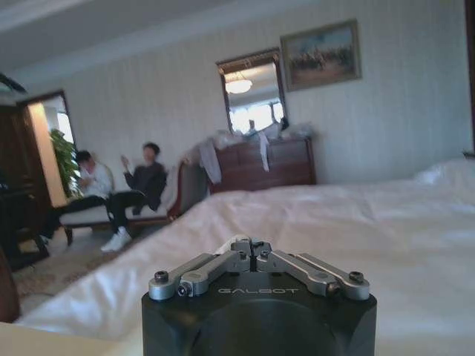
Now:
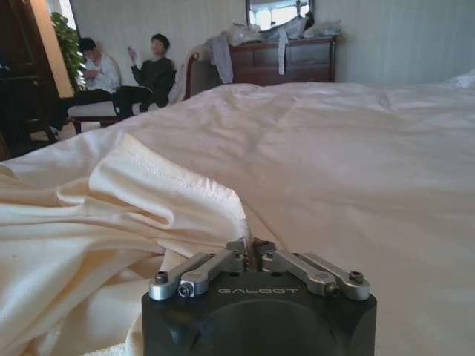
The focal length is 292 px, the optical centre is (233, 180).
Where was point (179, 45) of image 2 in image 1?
[169, 150]
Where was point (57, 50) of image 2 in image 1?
[53, 161]
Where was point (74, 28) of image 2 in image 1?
[71, 142]
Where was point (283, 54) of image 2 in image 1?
[265, 153]
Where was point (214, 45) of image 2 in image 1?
[202, 150]
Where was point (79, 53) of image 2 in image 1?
[73, 162]
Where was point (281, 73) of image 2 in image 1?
[266, 169]
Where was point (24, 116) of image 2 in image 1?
[16, 229]
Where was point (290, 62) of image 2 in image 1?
[272, 159]
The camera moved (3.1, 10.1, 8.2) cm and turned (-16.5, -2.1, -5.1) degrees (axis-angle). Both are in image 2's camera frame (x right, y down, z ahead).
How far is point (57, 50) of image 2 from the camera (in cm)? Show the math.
Match in image 1: (53, 161)
Lens distortion: small
Without the rotation = (53, 161) rotated by (16.5, 2.1, 5.1) degrees = (62, 57)
Disparity in y = 57 − 50 = 7 px, too small to triangulate
Estimated depth ≈ 465.2 cm
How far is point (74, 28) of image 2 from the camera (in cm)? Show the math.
Match in image 1: (71, 142)
Lens distortion: small
Without the rotation = (71, 142) rotated by (16.5, 2.1, 5.1) degrees = (79, 37)
Disparity in y = 37 − 28 = 9 px, too small to triangulate
Estimated depth ≈ 405.4 cm
